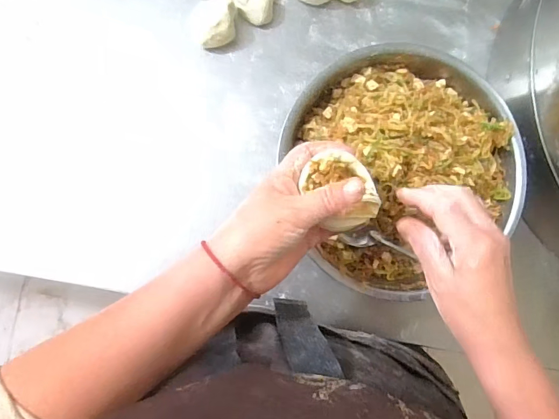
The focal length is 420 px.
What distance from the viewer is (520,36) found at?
46.0cm

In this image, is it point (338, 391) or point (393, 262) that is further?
point (393, 262)

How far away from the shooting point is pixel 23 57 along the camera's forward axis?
0.498 m

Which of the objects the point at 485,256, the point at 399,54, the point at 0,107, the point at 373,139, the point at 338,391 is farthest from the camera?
the point at 0,107

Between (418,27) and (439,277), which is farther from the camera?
(418,27)

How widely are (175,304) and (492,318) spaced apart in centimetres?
22.0

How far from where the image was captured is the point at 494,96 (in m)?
0.439

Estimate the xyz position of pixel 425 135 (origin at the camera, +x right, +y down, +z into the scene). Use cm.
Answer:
(14.6, -7.3, 40.9)

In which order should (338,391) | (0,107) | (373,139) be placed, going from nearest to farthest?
(338,391)
(373,139)
(0,107)

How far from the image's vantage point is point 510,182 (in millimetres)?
437

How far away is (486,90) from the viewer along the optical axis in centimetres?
43.3

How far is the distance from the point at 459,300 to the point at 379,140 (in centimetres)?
17.7

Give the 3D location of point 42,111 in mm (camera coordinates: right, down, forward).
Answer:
(-259, -106, 515)

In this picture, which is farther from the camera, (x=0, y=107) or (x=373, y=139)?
(x=0, y=107)

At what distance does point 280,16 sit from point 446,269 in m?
0.369

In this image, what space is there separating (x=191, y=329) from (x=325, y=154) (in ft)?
0.532

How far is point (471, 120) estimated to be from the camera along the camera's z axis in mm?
446

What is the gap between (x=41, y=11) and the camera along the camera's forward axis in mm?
501

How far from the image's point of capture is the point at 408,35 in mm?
517

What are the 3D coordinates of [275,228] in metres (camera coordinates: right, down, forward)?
(-0.002, 0.014, 0.294)

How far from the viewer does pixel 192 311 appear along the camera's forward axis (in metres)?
0.291

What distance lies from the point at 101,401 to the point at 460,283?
25.3 cm

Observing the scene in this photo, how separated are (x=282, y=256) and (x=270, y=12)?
0.330 meters
